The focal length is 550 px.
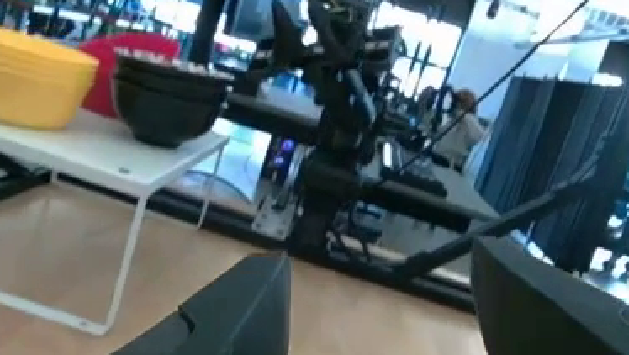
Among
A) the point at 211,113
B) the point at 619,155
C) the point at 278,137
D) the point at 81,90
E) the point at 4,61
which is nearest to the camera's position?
the point at 4,61

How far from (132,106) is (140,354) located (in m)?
0.473

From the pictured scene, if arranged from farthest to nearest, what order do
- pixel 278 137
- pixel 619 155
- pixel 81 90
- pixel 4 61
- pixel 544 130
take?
pixel 544 130 → pixel 278 137 → pixel 619 155 → pixel 81 90 → pixel 4 61

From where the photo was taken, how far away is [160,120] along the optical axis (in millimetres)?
511

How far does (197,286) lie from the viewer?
1.942 feet

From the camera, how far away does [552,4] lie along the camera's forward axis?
4.798 m

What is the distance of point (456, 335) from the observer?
0.682 meters

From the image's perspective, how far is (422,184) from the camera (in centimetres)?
122.0

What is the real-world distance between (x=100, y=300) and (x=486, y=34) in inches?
191.28

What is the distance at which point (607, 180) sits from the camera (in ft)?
2.371

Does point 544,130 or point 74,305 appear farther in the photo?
point 544,130

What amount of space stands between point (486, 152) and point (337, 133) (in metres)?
5.343

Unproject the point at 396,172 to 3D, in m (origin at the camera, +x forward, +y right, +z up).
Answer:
(1.228, 0.185, 0.012)

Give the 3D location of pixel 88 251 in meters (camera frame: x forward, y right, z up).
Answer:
(0.591, -0.242, -0.079)

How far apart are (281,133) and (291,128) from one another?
0.083 ft

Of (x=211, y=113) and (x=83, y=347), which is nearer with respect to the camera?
(x=83, y=347)

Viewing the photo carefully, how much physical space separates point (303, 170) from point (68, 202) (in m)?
0.308

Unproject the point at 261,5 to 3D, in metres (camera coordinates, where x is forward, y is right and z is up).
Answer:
(1.269, -0.124, 0.403)

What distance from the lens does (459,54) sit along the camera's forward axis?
4.830 metres

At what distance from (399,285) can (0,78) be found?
0.552 m

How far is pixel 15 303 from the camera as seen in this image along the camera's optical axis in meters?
0.455

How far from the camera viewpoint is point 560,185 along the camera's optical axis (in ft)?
2.459

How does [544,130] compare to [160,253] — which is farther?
[544,130]
